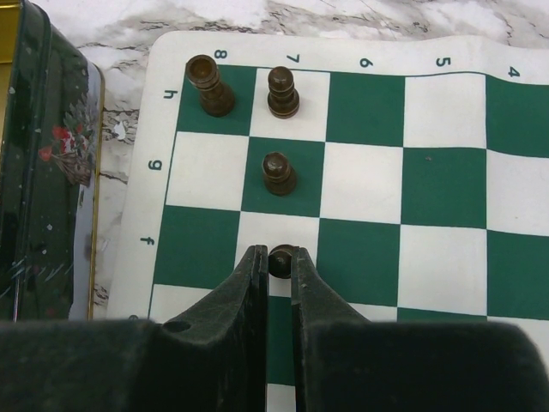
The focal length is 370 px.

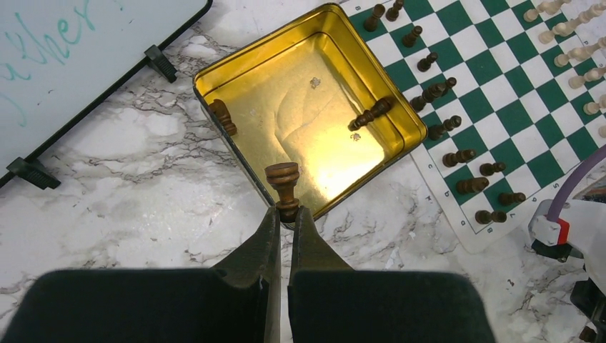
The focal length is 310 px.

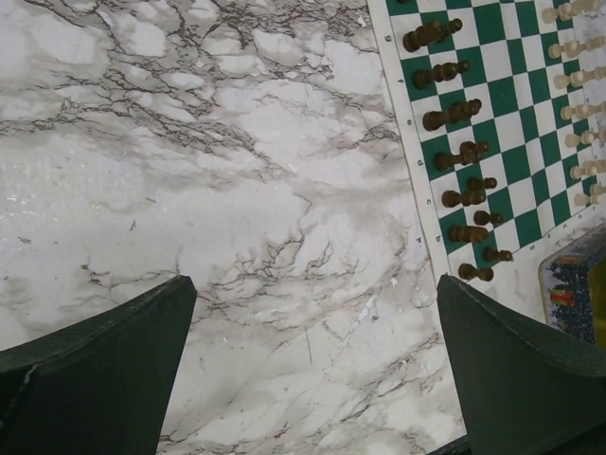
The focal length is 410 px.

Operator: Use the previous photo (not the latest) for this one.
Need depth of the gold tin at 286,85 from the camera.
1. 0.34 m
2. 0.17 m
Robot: 1. 0.34 m
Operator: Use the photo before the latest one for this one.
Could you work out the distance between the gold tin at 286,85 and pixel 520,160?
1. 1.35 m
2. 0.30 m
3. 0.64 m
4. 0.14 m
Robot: 2. 0.30 m
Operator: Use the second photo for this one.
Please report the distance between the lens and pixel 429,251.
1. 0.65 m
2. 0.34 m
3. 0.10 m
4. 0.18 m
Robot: 2. 0.34 m
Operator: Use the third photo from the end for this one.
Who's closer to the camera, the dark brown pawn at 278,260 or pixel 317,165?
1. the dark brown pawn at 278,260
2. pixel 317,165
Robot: 1. the dark brown pawn at 278,260
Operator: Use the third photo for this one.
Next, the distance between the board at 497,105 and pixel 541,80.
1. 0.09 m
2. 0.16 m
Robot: 1. 0.09 m
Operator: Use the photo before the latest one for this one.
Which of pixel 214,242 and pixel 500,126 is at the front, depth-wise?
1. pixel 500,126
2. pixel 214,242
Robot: 2. pixel 214,242
